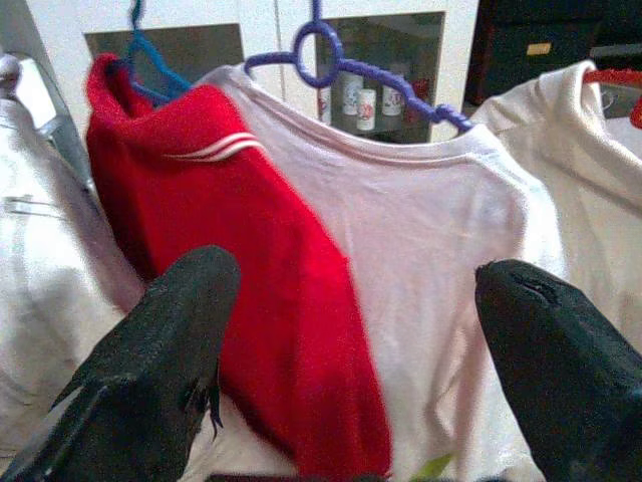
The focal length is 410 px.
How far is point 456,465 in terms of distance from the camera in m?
0.314

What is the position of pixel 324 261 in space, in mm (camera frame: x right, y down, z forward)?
(0, 11, 217)

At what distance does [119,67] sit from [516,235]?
11.91 inches

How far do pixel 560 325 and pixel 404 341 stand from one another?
275 mm

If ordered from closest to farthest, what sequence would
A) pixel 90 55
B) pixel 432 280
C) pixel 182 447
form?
pixel 182 447 < pixel 432 280 < pixel 90 55

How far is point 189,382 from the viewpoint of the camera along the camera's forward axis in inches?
2.81

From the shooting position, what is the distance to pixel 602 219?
27.2cm

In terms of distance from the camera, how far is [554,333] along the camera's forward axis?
0.070 metres

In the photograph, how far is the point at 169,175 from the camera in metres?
0.260

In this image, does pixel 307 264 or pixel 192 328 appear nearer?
pixel 192 328

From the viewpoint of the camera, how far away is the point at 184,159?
9.46 inches

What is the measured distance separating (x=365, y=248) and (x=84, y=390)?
0.265 meters

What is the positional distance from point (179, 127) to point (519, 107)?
238 millimetres

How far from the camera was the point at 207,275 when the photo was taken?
83mm

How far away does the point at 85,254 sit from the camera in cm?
18.4

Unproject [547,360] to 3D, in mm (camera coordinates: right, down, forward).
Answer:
(40, 22, 72)

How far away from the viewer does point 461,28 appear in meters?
0.718

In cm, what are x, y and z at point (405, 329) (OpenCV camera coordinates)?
(6.6, 7.3, 32.8)

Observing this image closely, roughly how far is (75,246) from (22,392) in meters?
0.088

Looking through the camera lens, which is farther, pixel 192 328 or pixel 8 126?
pixel 8 126

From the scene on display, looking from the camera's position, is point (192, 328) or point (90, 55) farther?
point (90, 55)

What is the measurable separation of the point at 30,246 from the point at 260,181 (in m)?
0.109

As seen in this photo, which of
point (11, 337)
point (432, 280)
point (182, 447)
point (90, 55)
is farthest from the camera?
point (90, 55)
